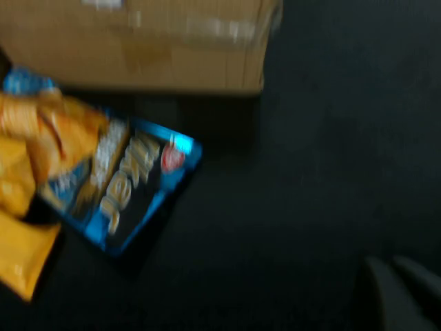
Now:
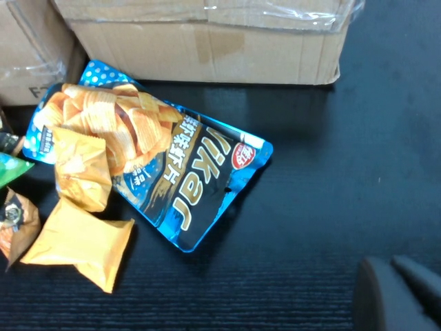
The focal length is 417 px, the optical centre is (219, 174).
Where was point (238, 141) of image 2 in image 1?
[168, 142]
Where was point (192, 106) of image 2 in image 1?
[122, 113]
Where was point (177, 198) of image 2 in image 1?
[104, 202]
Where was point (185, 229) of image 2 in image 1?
[112, 232]
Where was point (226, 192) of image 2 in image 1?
[155, 193]
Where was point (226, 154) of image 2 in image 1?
[155, 157]
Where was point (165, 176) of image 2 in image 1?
[91, 180]
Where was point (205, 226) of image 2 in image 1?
[133, 228]
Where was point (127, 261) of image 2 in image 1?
[51, 269]
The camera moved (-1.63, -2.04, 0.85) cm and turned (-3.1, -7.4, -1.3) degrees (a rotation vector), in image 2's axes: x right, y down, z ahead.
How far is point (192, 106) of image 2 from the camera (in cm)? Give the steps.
In image 1: (122, 113)
Lens distortion: small
Corrected for the turn = (122, 113) rotated by (3.1, 7.4, 1.3) degrees = (178, 90)
Disparity in y = 90 - 106 = -16 px
Pixels from centre = 90 - 174 = -84 px
Depth = (focal length × move down - pixels from centre × move ahead) / disparity = (417 × (-2.04) - (-84) × 0.85) / (-16) = (-850.68 - (-71.4)) / (-16) = -779.28 / (-16) = 48.7 cm
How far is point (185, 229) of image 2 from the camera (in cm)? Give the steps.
In image 1: (112, 232)
Lens distortion: small
Corrected for the turn = (112, 232) rotated by (3.1, 7.4, 1.3) degrees = (167, 206)
Disparity in y = 206 - 229 = -23 px
Pixels from centre = 206 - 174 = 32 px
Depth = (focal length × move down - pixels from centre × move ahead) / disparity = (417 × (-2.04) - 32 × 0.85) / (-23) = (-850.68 - 27.2) / (-23) = -877.88 / (-23) = 38.2 cm
